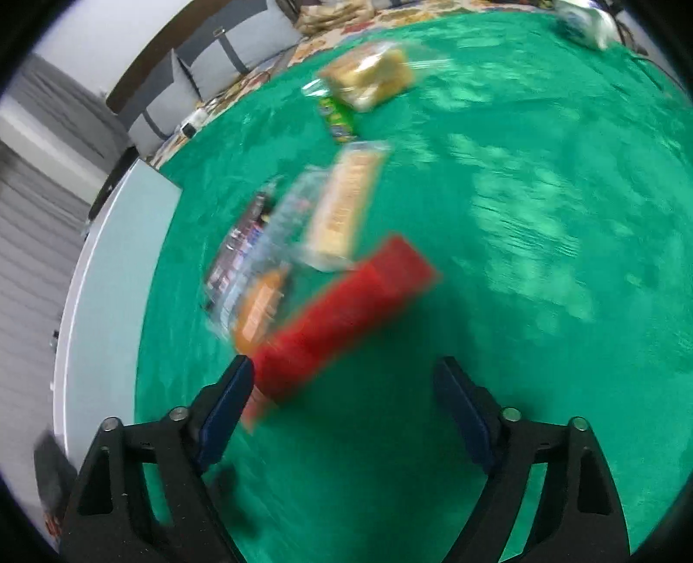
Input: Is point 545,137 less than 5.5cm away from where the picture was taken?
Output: no
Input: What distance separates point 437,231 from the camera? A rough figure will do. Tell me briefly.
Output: Looks like 14cm.
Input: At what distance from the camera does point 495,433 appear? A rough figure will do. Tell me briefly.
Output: About 6cm from the camera.
